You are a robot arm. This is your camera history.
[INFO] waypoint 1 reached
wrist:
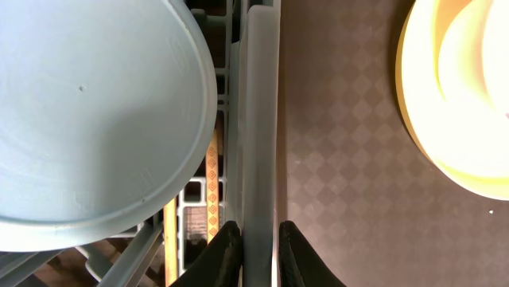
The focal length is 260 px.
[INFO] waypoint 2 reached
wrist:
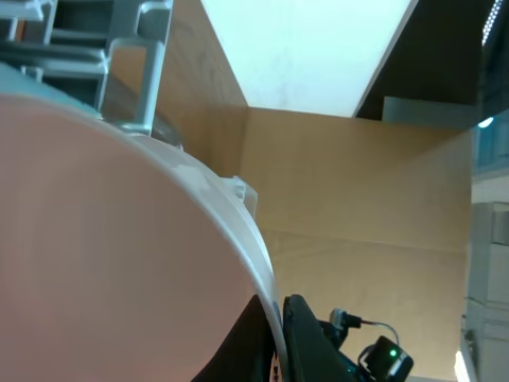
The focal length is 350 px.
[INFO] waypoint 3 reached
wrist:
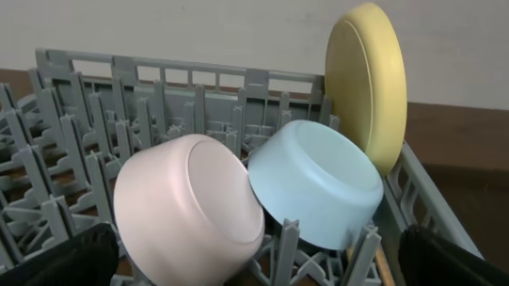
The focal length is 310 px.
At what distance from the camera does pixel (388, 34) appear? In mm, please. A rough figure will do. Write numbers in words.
Two hundred forty-eight millimetres.
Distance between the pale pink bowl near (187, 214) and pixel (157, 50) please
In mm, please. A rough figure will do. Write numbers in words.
Four hundred eighty-four millimetres.
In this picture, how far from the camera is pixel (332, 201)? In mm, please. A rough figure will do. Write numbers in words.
Two hundred sixteen millimetres.
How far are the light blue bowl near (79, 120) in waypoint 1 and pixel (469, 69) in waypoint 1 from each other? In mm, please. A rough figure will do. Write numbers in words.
Two hundred three millimetres.
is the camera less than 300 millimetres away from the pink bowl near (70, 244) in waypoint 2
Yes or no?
Yes.
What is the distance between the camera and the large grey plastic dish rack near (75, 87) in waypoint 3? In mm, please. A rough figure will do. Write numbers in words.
Four hundred nineteen millimetres.
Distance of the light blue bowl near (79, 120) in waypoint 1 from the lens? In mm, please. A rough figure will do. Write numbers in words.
Seventy-seven millimetres.
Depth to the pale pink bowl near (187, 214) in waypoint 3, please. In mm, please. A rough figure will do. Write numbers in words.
One hundred seventy-nine millimetres.
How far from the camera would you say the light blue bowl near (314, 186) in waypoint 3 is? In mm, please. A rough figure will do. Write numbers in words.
Two hundred fifteen millimetres.
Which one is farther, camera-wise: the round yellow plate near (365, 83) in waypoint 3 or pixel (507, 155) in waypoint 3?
Pixel (507, 155) in waypoint 3.
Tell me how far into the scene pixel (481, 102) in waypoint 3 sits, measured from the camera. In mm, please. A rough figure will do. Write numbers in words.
Six hundred seventeen millimetres.
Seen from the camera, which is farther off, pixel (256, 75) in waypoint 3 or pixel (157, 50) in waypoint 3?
Pixel (157, 50) in waypoint 3.
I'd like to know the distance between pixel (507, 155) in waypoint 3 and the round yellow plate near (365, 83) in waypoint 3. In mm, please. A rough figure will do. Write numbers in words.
Three hundred sixty-seven millimetres.
